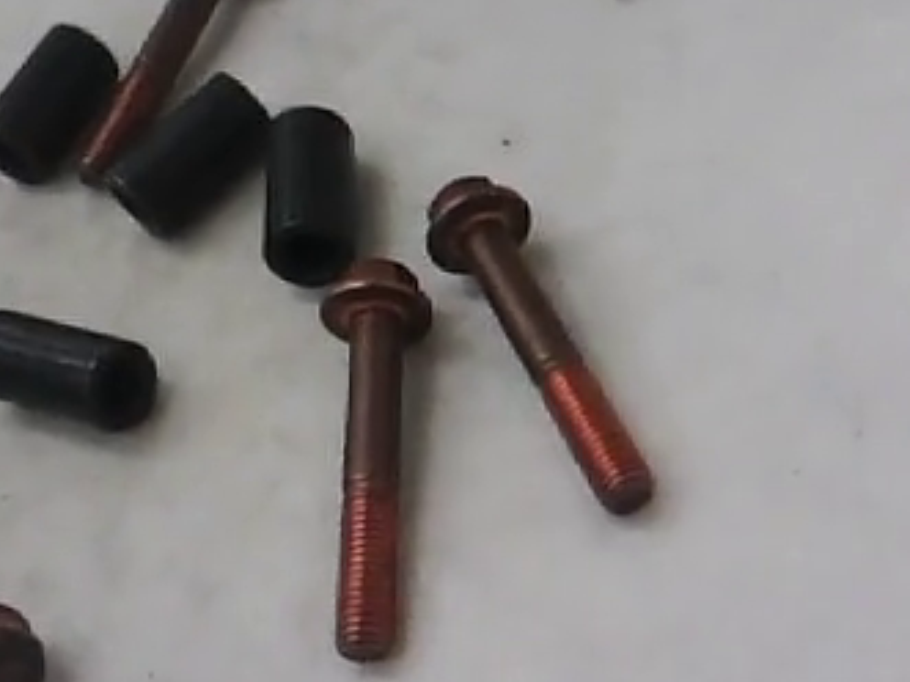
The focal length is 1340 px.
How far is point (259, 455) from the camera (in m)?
0.246
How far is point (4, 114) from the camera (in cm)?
29.4
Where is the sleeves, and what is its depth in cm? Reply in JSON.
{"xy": [59, 367], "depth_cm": 25.1}
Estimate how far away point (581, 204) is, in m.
0.267
